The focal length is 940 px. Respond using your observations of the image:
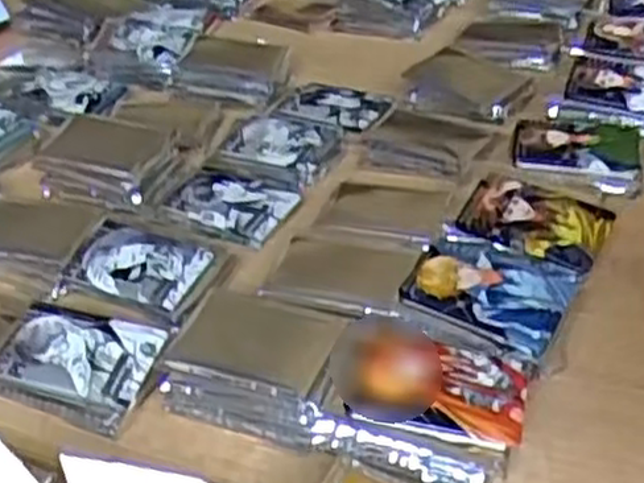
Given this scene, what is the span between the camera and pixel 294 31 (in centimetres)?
94.0

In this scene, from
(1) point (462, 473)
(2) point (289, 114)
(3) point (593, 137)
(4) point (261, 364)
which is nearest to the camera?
(1) point (462, 473)

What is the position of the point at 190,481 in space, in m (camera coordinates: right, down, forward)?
(-0.042, 0.077, 0.297)

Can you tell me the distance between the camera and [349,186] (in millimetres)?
674

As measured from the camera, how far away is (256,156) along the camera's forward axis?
0.69 m

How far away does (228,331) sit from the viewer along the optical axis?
1.589 ft

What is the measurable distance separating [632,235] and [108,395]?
333 mm

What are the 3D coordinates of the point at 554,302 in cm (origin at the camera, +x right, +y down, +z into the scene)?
(12.3, 3.3, 49.3)

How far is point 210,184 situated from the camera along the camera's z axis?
65.1 centimetres

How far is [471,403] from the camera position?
43.8 centimetres

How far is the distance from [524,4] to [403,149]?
300mm

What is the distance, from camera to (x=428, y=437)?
16.96 inches

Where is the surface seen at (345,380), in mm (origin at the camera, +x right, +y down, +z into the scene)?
(11, 67, 450)

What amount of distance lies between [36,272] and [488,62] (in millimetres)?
419

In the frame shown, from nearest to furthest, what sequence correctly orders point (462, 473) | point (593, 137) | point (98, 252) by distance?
point (462, 473)
point (98, 252)
point (593, 137)

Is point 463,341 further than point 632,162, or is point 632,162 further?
point 632,162

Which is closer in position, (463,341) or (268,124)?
(463,341)

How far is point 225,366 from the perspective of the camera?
0.48 meters

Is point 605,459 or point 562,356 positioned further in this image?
point 562,356

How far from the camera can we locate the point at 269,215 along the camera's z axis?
62.4cm

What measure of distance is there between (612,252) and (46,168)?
397 mm

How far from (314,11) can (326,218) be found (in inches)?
15.19

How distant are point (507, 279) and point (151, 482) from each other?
26.0 cm
